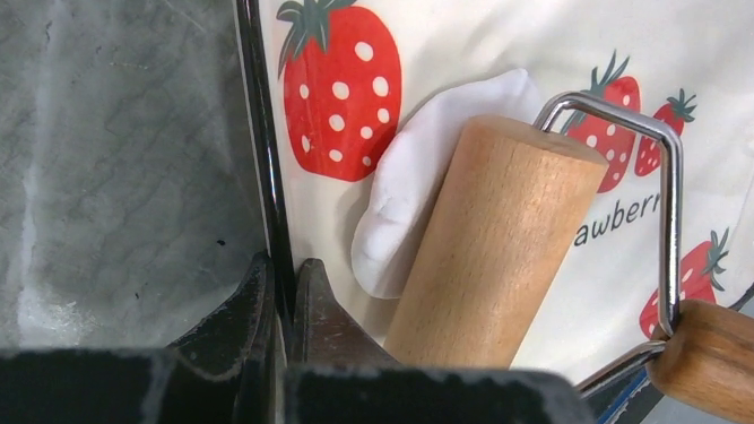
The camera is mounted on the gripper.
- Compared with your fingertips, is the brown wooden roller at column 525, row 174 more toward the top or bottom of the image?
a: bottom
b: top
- b
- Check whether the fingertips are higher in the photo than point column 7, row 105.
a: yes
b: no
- b
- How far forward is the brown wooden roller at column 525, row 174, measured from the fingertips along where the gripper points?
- 0.8 centimeters.
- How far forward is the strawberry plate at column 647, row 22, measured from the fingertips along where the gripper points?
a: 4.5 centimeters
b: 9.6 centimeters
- b
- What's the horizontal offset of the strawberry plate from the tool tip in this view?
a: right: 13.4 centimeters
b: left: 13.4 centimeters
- a
